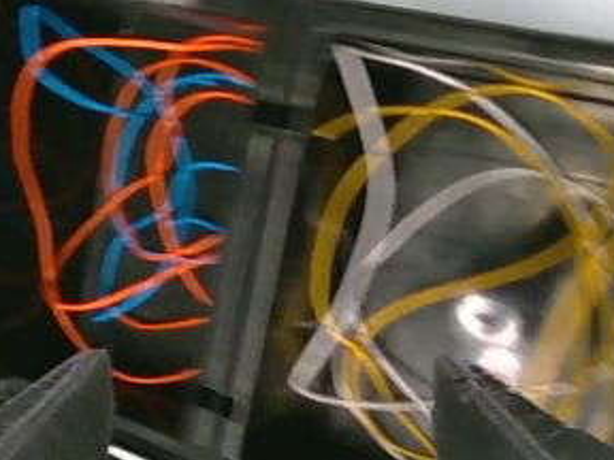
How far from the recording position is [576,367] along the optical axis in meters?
0.28

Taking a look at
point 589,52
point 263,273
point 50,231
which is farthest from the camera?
point 50,231

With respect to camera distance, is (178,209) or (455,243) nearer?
(455,243)

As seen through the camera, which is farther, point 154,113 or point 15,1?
point 154,113

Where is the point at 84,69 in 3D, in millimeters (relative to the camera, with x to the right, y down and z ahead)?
(-88, -63, 329)

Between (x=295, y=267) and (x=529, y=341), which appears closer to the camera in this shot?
(x=295, y=267)

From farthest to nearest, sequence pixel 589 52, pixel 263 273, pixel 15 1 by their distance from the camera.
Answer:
pixel 15 1 > pixel 263 273 > pixel 589 52

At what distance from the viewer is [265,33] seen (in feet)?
0.80

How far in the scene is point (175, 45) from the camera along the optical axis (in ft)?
1.00

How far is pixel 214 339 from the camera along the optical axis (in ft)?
0.84

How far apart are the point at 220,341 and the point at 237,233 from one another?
1.35 inches

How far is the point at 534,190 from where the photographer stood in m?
0.29

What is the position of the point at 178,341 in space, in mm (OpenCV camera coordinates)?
(-54, 47, 345)

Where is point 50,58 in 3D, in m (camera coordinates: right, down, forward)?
(-0.091, -0.061, 0.296)

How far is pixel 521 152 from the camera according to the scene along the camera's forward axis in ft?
0.95

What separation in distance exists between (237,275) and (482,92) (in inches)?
4.16

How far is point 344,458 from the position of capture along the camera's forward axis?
319 millimetres

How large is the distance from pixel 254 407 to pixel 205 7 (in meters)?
0.12

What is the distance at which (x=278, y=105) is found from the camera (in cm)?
24.5

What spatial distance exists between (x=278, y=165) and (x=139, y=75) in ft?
0.38

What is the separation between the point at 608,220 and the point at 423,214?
6.4 centimetres

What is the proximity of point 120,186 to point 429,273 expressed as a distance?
136mm

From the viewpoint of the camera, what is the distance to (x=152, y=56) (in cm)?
32.8
